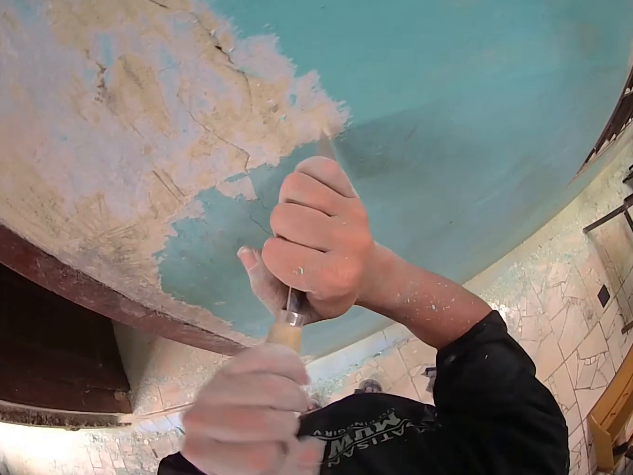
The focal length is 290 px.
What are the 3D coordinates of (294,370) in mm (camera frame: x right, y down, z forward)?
(-10, 69, 138)

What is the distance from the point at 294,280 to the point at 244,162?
0.290ft

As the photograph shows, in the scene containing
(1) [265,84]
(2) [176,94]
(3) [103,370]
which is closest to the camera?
(2) [176,94]

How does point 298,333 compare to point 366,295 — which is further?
point 366,295

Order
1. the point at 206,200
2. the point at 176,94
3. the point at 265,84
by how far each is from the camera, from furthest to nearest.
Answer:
1. the point at 206,200
2. the point at 265,84
3. the point at 176,94

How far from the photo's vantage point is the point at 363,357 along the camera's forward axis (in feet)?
4.126

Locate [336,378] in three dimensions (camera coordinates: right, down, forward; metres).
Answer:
(0.101, 0.652, 1.223)

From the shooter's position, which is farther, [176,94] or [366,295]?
[366,295]

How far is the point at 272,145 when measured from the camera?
0.186m

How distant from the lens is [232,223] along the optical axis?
233 mm

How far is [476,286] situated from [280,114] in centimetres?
142.4

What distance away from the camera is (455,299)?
0.901ft

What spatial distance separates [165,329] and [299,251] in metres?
0.304

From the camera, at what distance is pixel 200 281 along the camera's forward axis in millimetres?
286

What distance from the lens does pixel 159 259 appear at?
22.3 cm

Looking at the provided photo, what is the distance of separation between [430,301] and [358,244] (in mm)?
138

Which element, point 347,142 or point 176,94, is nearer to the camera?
point 176,94

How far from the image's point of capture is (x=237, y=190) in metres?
0.204

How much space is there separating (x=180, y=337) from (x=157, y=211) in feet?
0.955

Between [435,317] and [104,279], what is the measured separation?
1.026 ft

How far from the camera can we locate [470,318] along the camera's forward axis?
27.4cm

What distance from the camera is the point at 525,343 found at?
1166mm

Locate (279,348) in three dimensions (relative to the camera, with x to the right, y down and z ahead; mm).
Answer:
(-18, 57, 141)
